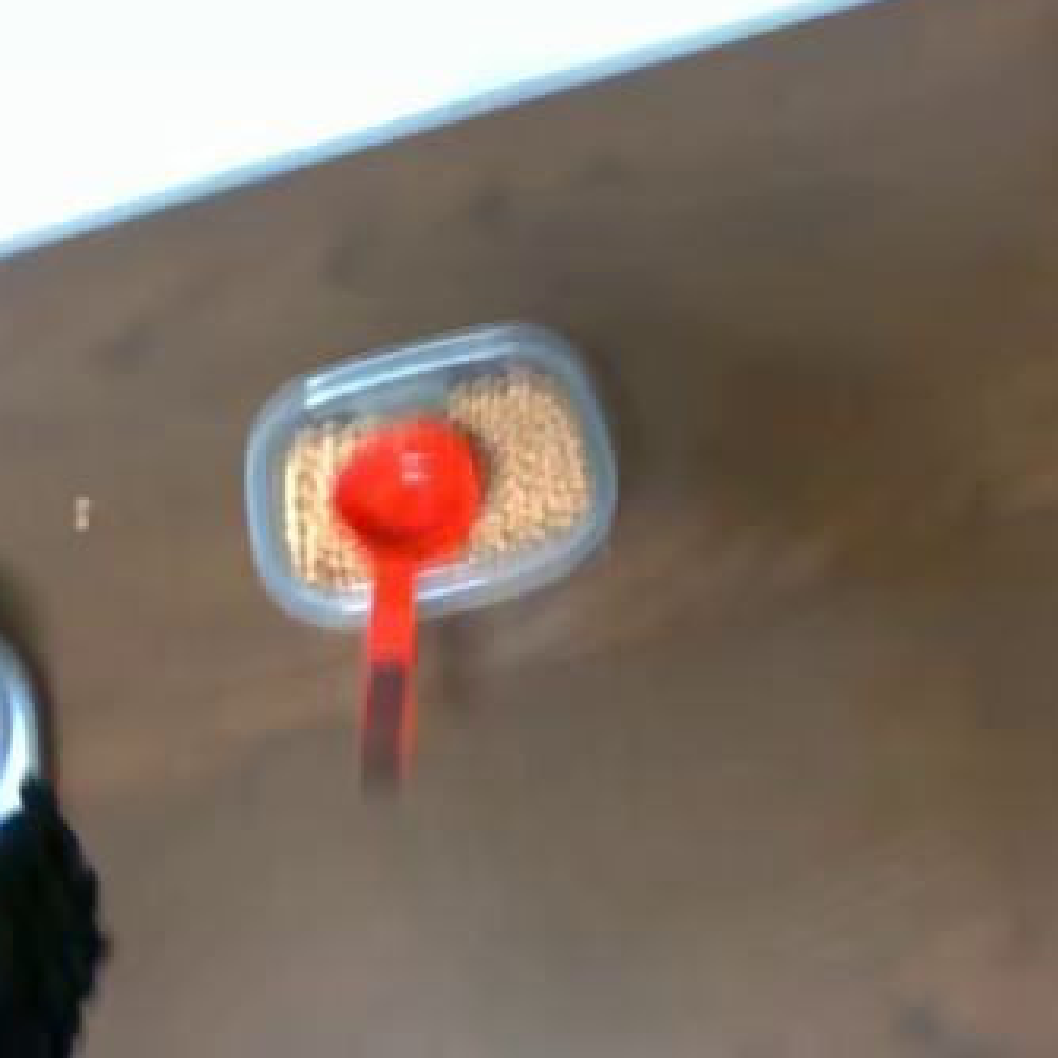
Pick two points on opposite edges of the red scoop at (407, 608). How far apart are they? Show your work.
Physical span ≈ 15.6 cm
Edge pixels: (407, 422), (407, 764)
Span in the image = 764 - 422 = 342 px
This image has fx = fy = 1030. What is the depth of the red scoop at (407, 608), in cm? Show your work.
Depth = focal length × physical span / span in the image = 1030 × 15.6 / 342 = 47.0 cm
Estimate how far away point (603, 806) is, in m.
0.451
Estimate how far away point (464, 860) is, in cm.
44.8
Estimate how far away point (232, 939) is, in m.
0.442
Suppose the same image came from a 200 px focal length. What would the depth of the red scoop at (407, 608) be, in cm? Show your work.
Depth = focal length × physical span / span in the image = 200 × 15.6 / 342 = 9.1 cm
